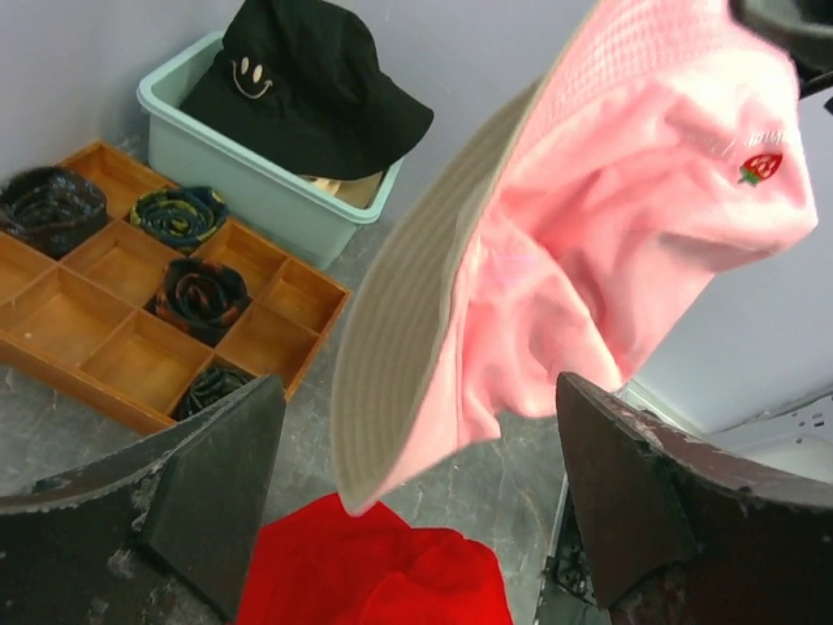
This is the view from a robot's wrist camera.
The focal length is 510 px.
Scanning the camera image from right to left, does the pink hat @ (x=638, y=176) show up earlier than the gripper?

yes

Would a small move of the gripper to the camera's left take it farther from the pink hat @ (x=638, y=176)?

yes

